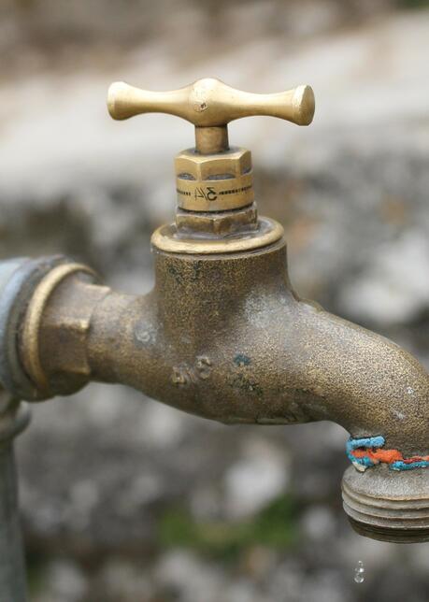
For this image, determine the depth of the faucet handle at (x=210, y=104).
Answer: That's 17.4 inches.
what depth is the hexagonal nut at (x=213, y=164) at
Answer: I'd say 17.7 inches.
Looking at this photo, what's the depth of pixel (x=314, y=405)?
Answer: Around 18.0 inches.
Let me check the distance from the hexagonal nut at (x=213, y=164) to the faucet handle at (x=210, y=104).
Answer: That's roughly 0.8 inches.
What distance is there between pixel (x=265, y=379) and pixel (x=210, y=247)?
Answer: About 1.8 inches, straight-line.
Estimate how far from the lens pixel (x=265, y=379) is.
Answer: Its depth is about 18.1 inches.
Has pixel (x=216, y=394) got more than 40 inches of space between it and the camera? Reply YES or NO.
Answer: NO.
